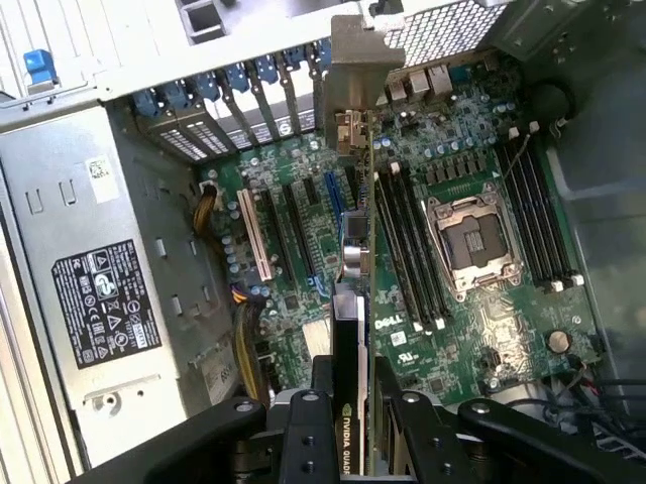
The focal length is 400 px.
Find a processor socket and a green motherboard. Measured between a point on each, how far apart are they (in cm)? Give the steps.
Processor socket: at (469, 227), depth ≈ 37.3 cm
Green motherboard: at (490, 348), depth ≈ 37.5 cm
Offset in the image plane ≈ 11.6 cm
Depth offset = 37.5 - 37.3 = 0.2 cm
Straight-line distance = √(offset in the image plane² + depth offset²) = √(11.6² + 0.2²) = 11.6 cm
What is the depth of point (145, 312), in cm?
22.9
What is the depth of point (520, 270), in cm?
37.5
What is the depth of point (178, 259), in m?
0.28
